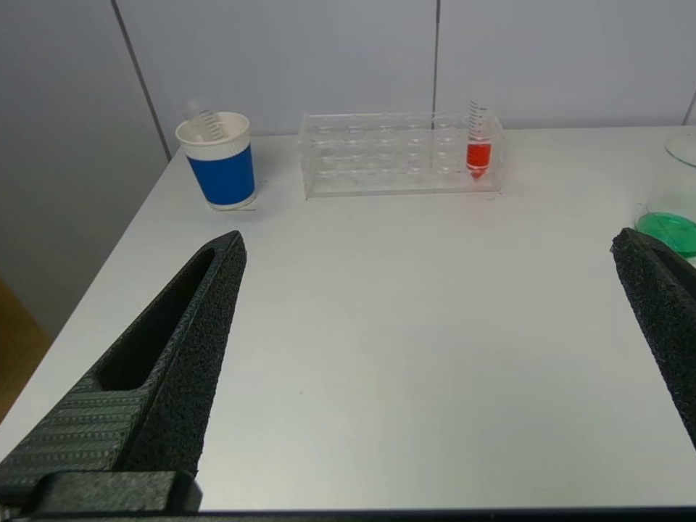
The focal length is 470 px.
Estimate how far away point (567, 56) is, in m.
0.65
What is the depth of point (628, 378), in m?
0.37
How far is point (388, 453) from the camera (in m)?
0.32
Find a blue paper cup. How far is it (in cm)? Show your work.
Location: (220, 158)
Edges: (192, 170), (250, 154)
Size in pixels = √((250 - 192)² + (170 - 154)²) = 60 px
True size ≈ 6.5 cm
Depth = focal length · true size / size in pixels = 470 · 6.5 / 60 = 50.9 cm
